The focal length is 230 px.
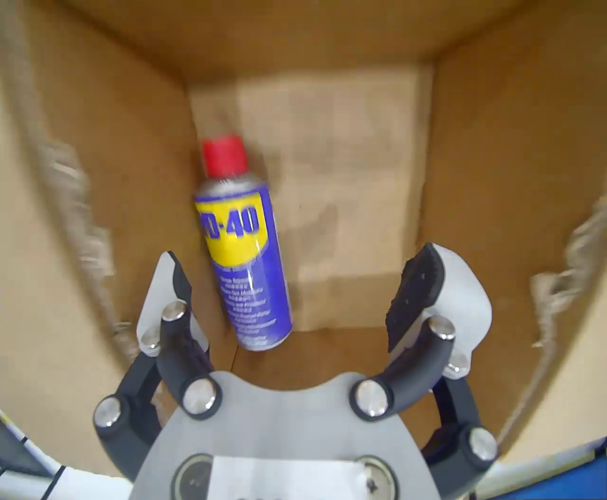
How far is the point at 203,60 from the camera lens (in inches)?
6.07

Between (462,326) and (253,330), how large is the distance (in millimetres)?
179

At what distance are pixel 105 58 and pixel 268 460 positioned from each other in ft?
0.56

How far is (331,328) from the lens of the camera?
0.29m

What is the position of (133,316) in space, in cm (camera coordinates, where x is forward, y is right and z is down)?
(11.2, -8.3, 3.7)

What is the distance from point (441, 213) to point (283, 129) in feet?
0.54

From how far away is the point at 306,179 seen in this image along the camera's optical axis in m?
0.22

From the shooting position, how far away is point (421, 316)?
7.5cm

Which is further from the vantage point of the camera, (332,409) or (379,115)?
(379,115)

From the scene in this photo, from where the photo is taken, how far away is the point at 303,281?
0.27 meters

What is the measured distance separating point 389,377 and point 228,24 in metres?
0.18

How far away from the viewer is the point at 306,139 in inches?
8.13

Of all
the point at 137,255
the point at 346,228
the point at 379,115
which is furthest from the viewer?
the point at 346,228

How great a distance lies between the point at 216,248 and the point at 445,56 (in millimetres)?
242

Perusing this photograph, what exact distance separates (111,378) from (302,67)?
0.25 m

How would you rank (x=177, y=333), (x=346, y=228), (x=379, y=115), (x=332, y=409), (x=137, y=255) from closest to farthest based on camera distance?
(x=332, y=409) < (x=177, y=333) < (x=137, y=255) < (x=379, y=115) < (x=346, y=228)

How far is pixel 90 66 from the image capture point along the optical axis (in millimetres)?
91

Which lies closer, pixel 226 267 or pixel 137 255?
pixel 137 255

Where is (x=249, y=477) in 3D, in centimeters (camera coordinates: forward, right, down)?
(4.2, -1.0, 4.7)

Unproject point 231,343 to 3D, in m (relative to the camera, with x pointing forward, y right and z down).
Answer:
(0.250, -0.073, 0.112)

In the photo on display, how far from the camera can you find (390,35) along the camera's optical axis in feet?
0.44

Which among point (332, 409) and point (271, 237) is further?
point (271, 237)

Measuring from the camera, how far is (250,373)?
0.792 feet
